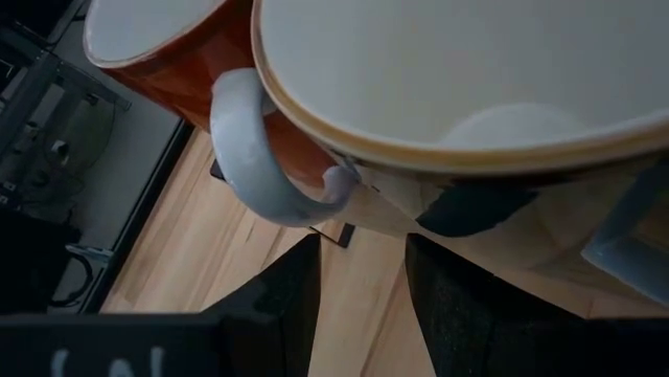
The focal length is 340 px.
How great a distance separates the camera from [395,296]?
28.9 centimetres

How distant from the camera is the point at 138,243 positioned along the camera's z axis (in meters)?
0.472

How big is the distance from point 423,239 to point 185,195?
0.434m

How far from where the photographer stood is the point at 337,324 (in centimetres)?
30.4

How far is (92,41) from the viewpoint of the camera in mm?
105

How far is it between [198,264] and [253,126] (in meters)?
0.367

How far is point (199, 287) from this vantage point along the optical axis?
0.394 m

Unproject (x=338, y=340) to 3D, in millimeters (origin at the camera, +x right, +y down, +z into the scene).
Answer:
(1, 132, 298)

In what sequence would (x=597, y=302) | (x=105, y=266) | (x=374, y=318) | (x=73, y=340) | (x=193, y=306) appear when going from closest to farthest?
(x=73, y=340), (x=597, y=302), (x=374, y=318), (x=193, y=306), (x=105, y=266)

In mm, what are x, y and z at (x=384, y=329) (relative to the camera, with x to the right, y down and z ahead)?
(40, 116, 284)

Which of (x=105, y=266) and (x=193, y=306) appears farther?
(x=105, y=266)

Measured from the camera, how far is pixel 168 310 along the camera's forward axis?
0.403 m

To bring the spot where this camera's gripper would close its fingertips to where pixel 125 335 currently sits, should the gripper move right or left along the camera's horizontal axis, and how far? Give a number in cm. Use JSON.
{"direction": "left", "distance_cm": 3.2}

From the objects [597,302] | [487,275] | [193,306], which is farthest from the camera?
[193,306]

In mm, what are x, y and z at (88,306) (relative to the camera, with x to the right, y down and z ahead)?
(-340, 157, 458)

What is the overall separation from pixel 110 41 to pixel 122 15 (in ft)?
0.056

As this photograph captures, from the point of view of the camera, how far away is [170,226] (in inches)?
17.88

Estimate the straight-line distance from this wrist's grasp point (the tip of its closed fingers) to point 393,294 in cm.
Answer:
19.8

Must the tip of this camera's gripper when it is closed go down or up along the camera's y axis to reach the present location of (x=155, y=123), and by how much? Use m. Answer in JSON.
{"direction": "up", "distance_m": 0.130}

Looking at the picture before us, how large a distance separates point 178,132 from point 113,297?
24.6cm

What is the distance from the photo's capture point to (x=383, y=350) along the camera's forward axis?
0.279m

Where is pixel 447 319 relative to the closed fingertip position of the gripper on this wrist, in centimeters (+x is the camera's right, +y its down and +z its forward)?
(1.5, 1.0, -3.4)

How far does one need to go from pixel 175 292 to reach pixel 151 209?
0.468ft

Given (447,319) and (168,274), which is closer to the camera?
(447,319)

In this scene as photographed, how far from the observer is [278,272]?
7.6 cm

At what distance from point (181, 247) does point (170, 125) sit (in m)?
0.203

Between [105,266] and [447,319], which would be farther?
[105,266]
